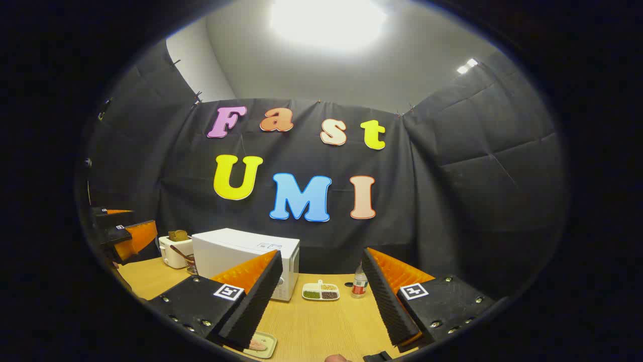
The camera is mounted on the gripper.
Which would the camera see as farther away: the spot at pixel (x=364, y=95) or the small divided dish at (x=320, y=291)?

the spot at pixel (x=364, y=95)

